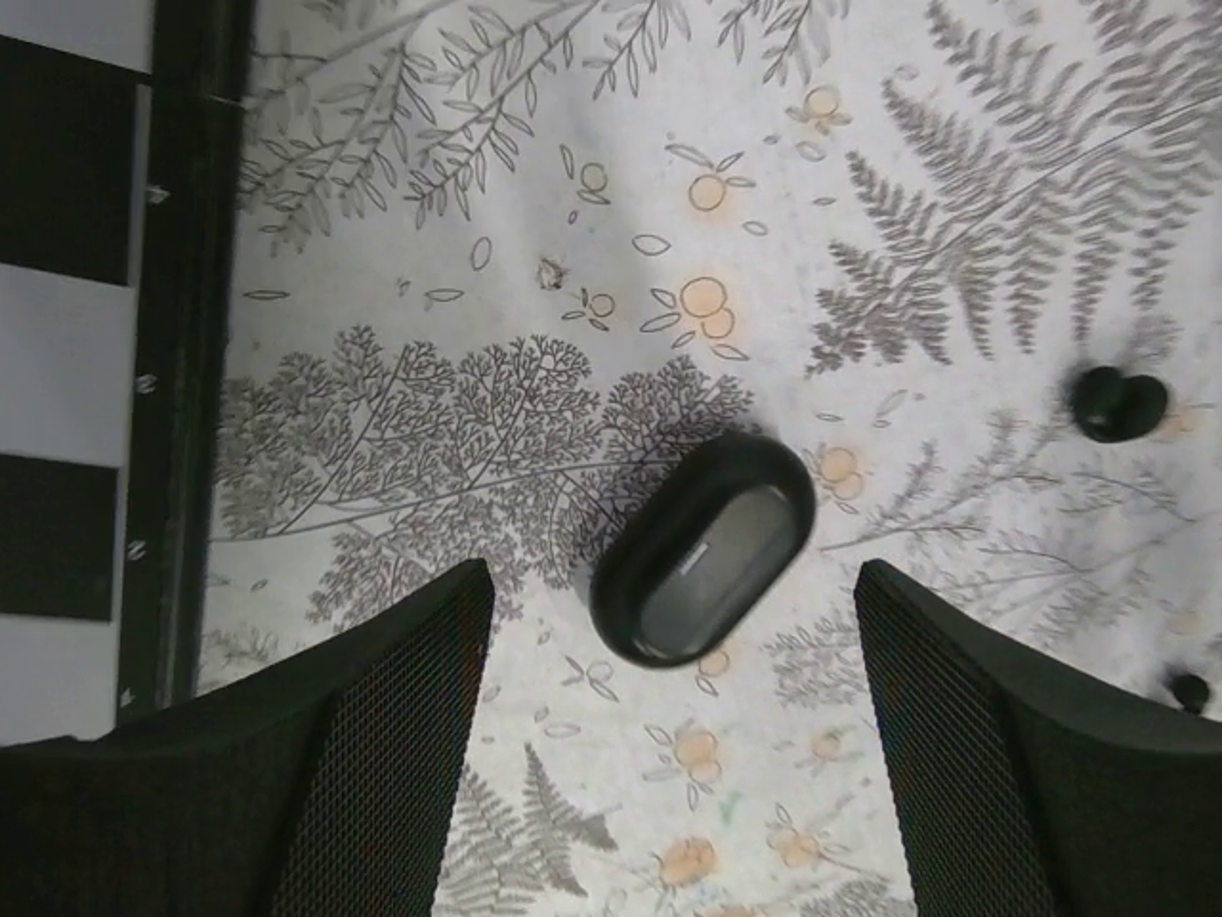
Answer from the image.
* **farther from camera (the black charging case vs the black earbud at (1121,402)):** the black earbud
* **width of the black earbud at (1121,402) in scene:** 0.026 m
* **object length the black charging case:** 0.066 m
